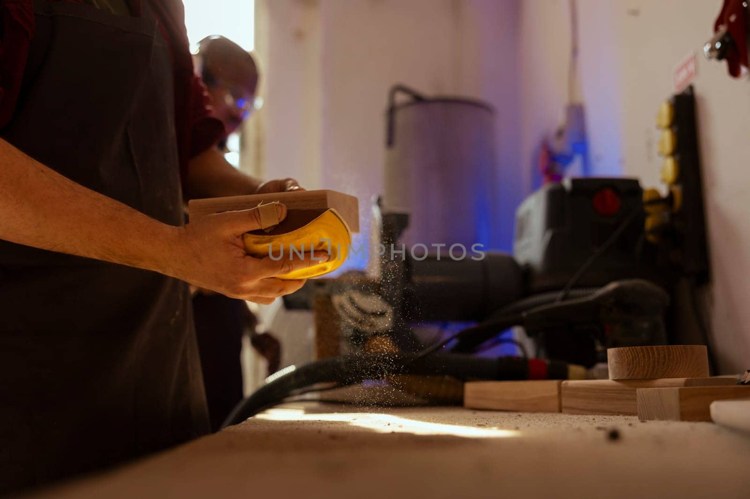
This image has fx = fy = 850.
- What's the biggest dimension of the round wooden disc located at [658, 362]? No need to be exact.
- Estimated 12 cm.
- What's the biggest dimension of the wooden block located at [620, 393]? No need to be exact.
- Estimated 21 cm.
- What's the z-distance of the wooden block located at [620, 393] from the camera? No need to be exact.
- 102 cm from the camera.
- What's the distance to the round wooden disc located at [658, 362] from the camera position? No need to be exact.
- About 100 cm from the camera.
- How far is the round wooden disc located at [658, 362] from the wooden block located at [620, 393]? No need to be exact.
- About 6 cm apart.
